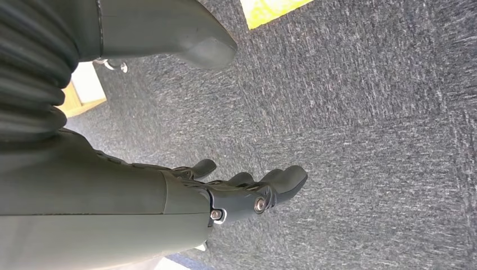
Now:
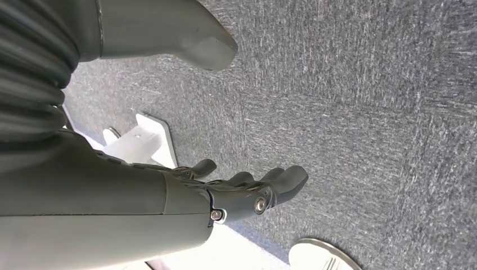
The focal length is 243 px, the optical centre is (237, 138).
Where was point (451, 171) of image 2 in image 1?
out of view
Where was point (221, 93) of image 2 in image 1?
[235, 151]
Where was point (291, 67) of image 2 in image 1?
[297, 105]
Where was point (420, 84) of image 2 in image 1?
[436, 81]
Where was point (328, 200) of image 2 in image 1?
[383, 243]
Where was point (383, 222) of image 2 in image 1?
[464, 256]
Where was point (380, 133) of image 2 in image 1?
[414, 145]
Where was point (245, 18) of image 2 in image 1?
[243, 74]
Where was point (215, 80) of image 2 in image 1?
[227, 139]
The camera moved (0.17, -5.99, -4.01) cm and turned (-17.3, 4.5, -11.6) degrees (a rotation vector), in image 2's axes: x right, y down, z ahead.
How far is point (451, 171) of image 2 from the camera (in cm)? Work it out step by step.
Same point in image 1: out of view, so can't triangulate
Depth by eye ≈ 52.0 cm
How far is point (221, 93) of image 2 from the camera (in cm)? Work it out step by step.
Same point in image 1: (235, 151)
Lens distortion: small
With the camera's turn undone = (235, 151) rotated by (17.3, -4.5, 11.6) degrees = (220, 74)
Disparity in y = 74 - 93 = -19 px
Pixels from centre = 74 - 138 = -64 px
Depth = (focal length * move down - pixels from centre * move ahead) / disparity = (243 * (-5.99) - (-64) * (-4.01)) / (-19) = (-1455.57 - 256.64) / (-19) = -1712.21 / (-19) = 90.1 cm
